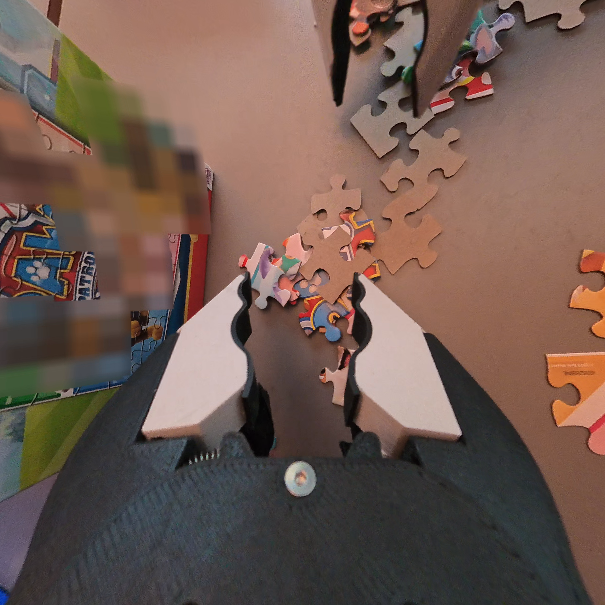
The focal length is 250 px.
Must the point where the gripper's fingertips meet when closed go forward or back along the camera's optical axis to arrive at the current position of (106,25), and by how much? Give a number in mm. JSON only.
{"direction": "forward", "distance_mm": 81}

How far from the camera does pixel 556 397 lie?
138 mm

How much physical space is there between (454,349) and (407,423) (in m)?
0.111

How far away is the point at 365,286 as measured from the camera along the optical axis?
4.66 inches

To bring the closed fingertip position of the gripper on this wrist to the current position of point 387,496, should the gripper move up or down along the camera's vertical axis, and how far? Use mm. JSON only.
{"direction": "down", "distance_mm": 51}

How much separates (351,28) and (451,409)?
236mm

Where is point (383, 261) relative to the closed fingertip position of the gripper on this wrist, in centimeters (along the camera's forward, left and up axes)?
(1.2, -5.2, 1.1)

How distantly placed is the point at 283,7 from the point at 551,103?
19.2 centimetres

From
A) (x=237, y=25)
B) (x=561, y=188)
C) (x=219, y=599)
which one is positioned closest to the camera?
(x=219, y=599)

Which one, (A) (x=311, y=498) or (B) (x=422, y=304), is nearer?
(A) (x=311, y=498)

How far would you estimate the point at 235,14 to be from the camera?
0.198m

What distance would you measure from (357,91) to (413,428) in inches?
8.09

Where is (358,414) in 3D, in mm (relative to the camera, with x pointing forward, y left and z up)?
(72, -16, -32)

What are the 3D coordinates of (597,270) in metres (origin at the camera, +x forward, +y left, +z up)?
(0.134, -0.156, 0.017)

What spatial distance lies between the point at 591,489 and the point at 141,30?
0.454 meters

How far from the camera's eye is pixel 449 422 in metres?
0.063

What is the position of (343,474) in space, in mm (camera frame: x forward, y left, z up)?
(50, -8, -34)

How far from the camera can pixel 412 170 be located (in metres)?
0.160

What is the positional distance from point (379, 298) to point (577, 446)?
14.0cm

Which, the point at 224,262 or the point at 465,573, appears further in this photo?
the point at 224,262

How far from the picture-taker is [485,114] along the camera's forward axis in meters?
0.151

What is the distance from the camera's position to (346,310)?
16.5 centimetres

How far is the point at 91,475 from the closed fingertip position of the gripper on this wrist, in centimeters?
12.0

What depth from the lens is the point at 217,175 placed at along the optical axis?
198 millimetres

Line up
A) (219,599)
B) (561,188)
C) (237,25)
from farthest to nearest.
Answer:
(237,25)
(561,188)
(219,599)

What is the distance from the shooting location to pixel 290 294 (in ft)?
0.572
